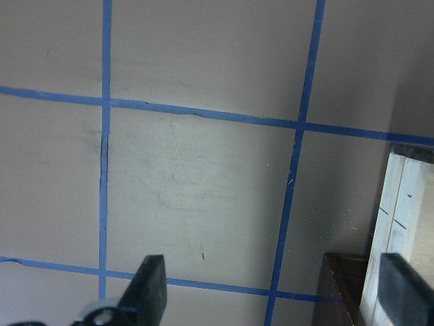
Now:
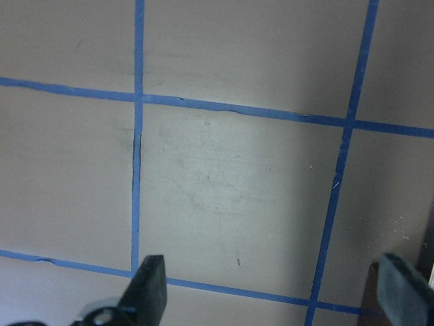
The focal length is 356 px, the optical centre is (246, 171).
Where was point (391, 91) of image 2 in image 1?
[336, 96]
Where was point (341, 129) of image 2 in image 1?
[293, 130]
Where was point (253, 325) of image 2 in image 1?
[217, 317]
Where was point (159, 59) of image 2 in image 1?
[126, 66]
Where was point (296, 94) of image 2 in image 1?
[253, 99]
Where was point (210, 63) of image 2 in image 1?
[174, 70]
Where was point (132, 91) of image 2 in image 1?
[100, 96]
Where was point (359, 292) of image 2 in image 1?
[315, 281]
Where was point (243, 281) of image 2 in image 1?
[207, 274]
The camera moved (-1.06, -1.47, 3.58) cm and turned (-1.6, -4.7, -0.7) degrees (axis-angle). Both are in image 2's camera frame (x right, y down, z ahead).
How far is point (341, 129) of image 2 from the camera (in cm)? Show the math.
Same point in image 1: (293, 130)
Lens distortion: small
Without the rotation = (293, 130) rotated by (1.6, 4.7, 0.7) degrees = (324, 120)
Shift in x = 324 - 341 = -17 px
Pixels from centre = 324 - 246 = 78 px
Depth = (focal length · move right - pixels from centre · move ahead) / shift = (356 · (-1.06) - 78 · 3.58) / (-17) = (-377.36 - 279.24) / (-17) = -656.6 / (-17) = 38.6 cm
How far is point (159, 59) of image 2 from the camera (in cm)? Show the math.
Same point in image 1: (126, 66)
Lens distortion: small
Without the rotation = (126, 66) rotated by (1.6, 4.7, 0.7) degrees = (158, 56)
Shift in y = 56 - 59 = -3 px, too small to triangulate
Estimated depth ≈ 39.2 cm
